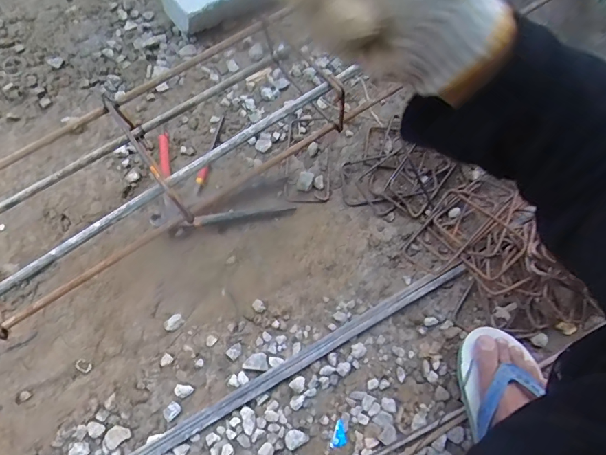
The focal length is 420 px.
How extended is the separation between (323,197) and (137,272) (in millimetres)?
313

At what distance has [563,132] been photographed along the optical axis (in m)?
0.264

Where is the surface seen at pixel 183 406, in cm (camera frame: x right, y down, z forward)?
(-16.4, 24.6, 57.8)

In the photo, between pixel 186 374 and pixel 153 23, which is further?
pixel 153 23

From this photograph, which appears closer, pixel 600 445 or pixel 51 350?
pixel 600 445

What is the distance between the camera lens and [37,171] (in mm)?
698

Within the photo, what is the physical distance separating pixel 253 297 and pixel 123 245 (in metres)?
0.225

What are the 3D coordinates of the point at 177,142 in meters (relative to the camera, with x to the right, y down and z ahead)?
(-0.215, -0.145, 0.719)

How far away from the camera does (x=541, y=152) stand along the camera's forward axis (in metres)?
0.268

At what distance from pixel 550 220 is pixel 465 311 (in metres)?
0.316

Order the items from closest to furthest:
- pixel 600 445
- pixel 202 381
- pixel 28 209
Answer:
1. pixel 600 445
2. pixel 202 381
3. pixel 28 209

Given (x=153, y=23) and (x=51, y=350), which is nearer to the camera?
(x=51, y=350)

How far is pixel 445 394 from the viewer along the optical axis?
1.837 feet

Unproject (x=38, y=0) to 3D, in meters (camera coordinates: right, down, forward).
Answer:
(-0.536, -0.459, 0.850)

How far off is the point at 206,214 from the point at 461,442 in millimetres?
485

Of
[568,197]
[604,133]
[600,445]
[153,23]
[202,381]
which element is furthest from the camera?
[153,23]

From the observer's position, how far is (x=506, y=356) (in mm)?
536

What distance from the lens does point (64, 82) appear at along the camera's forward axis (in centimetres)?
76.0

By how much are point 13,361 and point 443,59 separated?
68.8 centimetres

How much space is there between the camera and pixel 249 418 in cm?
56.1

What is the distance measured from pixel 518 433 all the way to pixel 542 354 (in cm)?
40.2

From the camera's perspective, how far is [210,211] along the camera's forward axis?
0.676 m

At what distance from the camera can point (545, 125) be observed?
0.863ft
